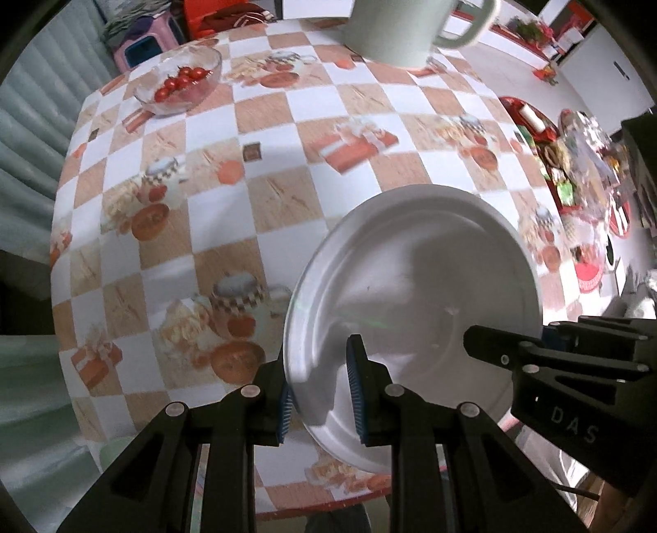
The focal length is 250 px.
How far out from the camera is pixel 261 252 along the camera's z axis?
0.224m

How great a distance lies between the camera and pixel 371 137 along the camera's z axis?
0.253 meters

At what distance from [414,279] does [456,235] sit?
0.108 feet

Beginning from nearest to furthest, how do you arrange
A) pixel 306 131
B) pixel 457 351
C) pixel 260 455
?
pixel 457 351, pixel 260 455, pixel 306 131

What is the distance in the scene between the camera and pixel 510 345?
95mm

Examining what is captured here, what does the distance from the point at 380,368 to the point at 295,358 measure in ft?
0.108

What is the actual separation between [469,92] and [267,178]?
374 mm

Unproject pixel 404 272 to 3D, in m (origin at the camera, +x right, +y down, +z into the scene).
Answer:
(0.041, -0.003, 0.127)

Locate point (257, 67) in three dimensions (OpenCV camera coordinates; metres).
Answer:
(-0.095, -0.300, 0.260)

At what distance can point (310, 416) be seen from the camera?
85 millimetres

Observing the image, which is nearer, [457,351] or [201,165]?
[457,351]

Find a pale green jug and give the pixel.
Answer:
(403, 29)

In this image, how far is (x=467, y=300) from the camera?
5.12 inches

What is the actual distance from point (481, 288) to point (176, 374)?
10.15 inches

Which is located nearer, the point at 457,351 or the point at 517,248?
the point at 517,248

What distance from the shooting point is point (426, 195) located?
0.094 m

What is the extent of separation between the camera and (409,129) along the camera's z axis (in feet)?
0.854

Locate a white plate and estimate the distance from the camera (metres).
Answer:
(415, 287), 0.131 metres

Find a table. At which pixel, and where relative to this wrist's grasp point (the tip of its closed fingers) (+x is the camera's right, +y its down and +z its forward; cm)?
[263,119], offset (-7.0, -21.7, 11.5)

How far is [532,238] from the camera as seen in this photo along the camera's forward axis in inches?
10.14
